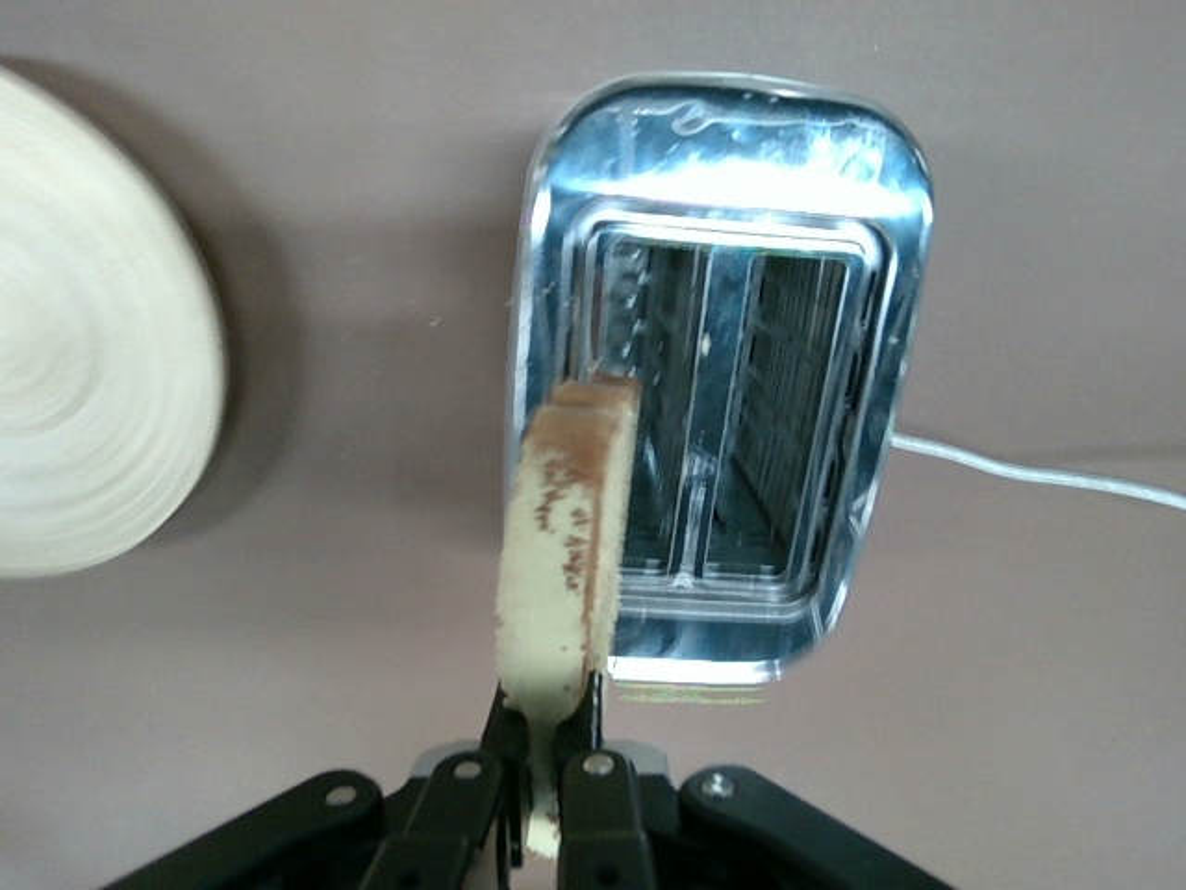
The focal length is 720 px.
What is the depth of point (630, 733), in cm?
56.3
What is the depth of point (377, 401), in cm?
46.4
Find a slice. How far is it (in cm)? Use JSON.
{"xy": [560, 557], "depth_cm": 13.0}
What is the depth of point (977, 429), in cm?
48.2
